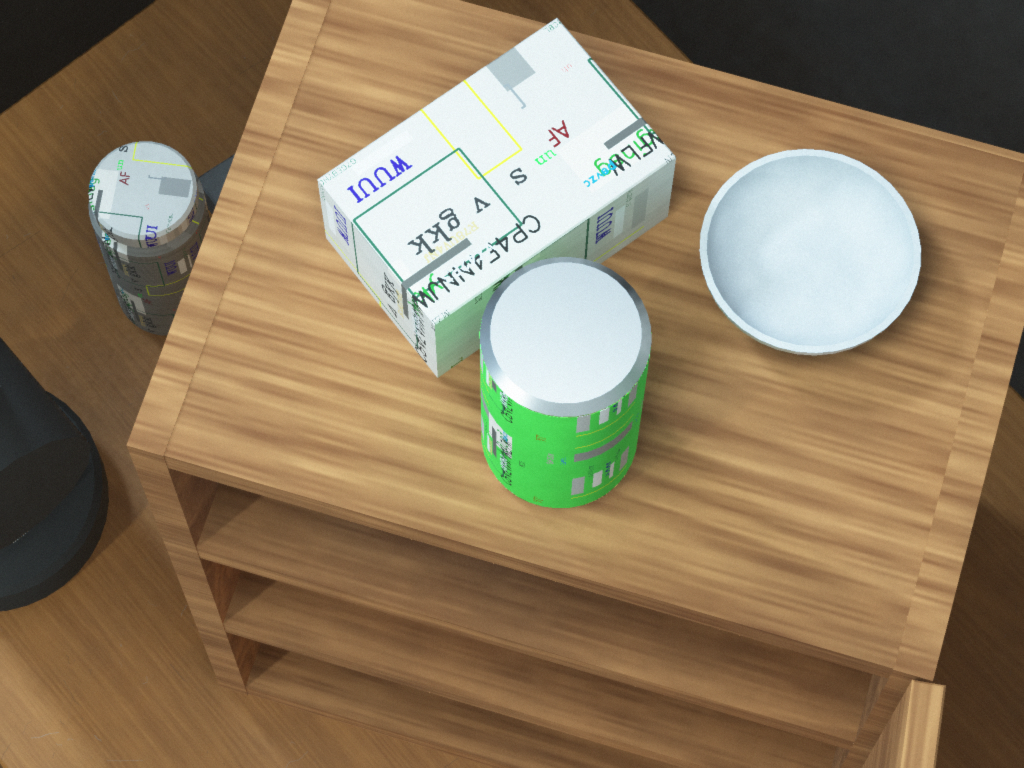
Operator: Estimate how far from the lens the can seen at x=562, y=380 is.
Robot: about 103.9 cm
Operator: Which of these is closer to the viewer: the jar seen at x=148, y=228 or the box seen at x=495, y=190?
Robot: the box
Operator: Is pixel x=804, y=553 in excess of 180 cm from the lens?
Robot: no
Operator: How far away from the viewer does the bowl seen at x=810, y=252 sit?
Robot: about 118.7 cm
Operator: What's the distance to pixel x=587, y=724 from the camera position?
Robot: about 138.9 cm
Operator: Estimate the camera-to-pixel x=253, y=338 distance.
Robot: about 117.6 cm
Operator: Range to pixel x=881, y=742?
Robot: about 120.9 cm
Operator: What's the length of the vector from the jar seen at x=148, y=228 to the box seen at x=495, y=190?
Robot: about 40.5 cm
